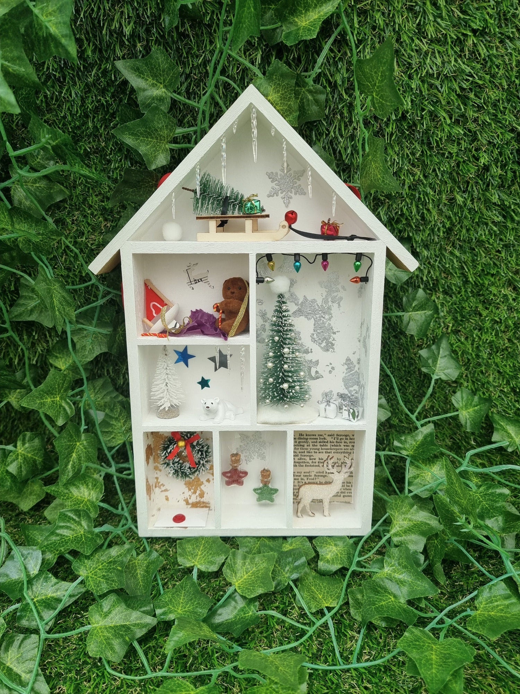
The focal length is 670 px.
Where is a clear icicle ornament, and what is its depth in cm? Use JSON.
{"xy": [253, 132], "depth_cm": 41.3}
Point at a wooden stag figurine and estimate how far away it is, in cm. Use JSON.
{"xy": [323, 487], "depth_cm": 45.9}
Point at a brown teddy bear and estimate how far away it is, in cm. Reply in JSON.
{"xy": [232, 305], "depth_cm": 43.8}
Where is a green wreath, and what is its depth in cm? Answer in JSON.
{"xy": [182, 457], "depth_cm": 47.7}
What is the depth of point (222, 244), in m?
0.414
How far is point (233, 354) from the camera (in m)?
0.463
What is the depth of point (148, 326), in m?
0.445
